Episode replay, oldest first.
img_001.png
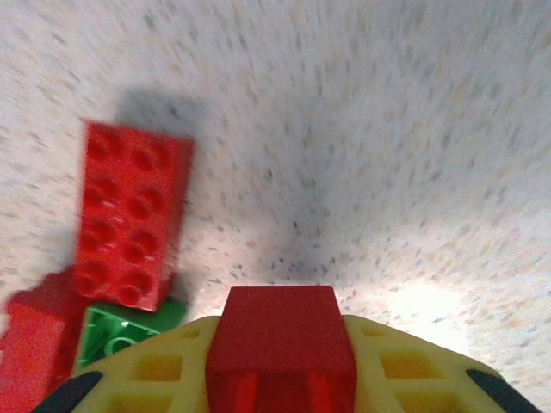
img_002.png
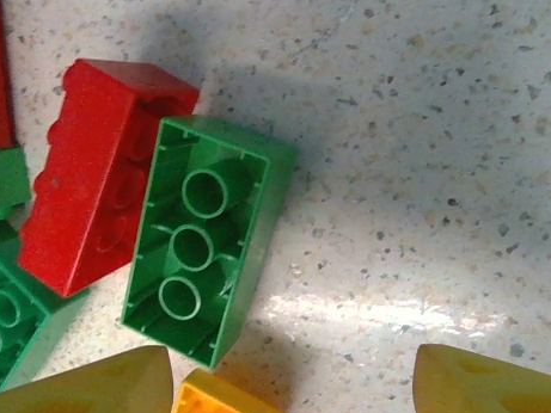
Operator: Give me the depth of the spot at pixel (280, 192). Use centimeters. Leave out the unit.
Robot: 12.9
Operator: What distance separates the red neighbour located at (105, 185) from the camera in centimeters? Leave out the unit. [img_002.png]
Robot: 12.0
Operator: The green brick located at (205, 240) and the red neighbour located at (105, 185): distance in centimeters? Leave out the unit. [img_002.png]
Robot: 2.9
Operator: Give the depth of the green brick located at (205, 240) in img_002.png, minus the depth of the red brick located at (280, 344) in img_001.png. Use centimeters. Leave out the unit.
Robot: 4.9
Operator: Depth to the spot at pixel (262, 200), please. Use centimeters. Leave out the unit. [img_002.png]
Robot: 11.5
